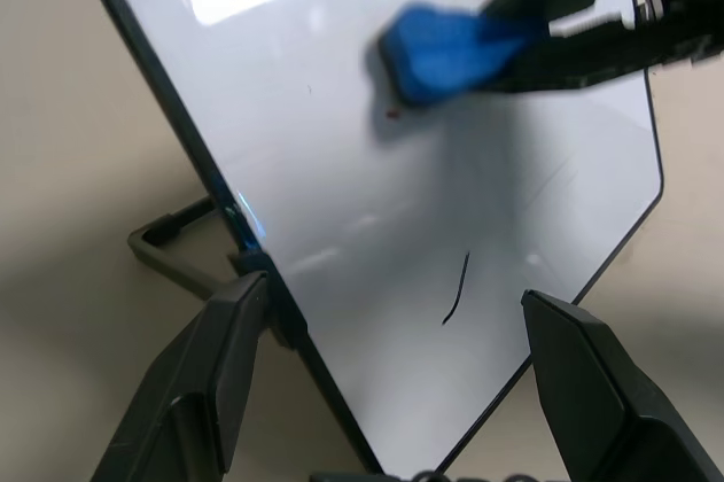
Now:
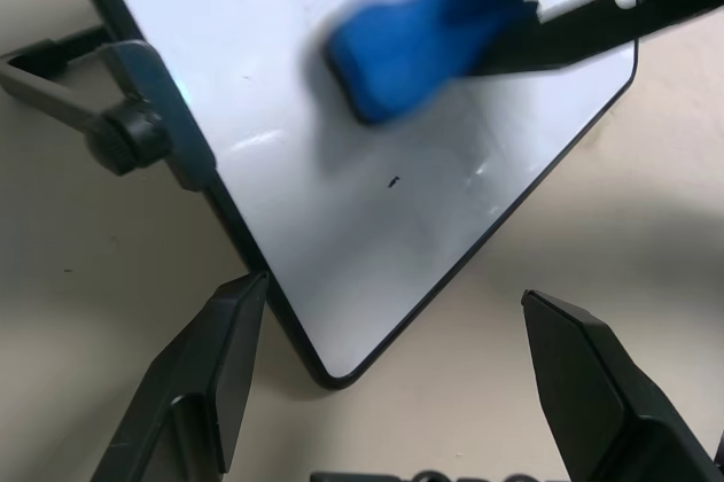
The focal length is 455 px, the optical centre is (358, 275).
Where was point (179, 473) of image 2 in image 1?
on the gripper
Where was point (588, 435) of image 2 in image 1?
on the gripper
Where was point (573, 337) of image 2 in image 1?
on the gripper
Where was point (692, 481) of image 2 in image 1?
on the gripper
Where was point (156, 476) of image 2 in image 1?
on the gripper
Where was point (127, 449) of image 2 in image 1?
on the gripper
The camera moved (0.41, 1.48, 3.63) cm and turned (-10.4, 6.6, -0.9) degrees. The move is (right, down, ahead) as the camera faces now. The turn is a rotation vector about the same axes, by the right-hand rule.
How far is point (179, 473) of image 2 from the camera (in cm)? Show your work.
In image 1: it moves with the camera, so can't triangulate
Depth ~ 7.8 cm
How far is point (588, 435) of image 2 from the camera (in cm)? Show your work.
In image 1: it moves with the camera, so can't triangulate
Depth ~ 8.9 cm
